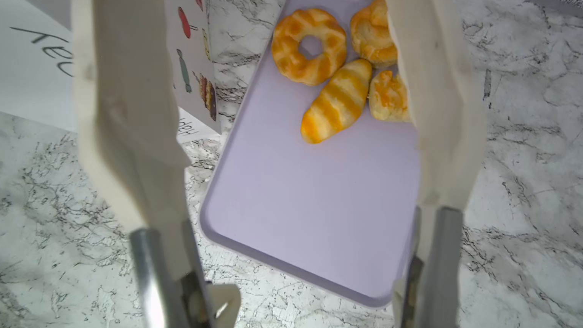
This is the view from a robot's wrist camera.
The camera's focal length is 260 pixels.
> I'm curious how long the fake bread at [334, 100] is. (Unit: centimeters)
It comes to about 12.7 centimeters.
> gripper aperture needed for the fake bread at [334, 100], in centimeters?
Somewhere near 5.9 centimeters.
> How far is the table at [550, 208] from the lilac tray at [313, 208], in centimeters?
Roughly 32.2 centimeters in a straight line.
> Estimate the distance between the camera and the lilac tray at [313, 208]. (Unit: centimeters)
Roughly 33.6 centimeters from the viewpoint.
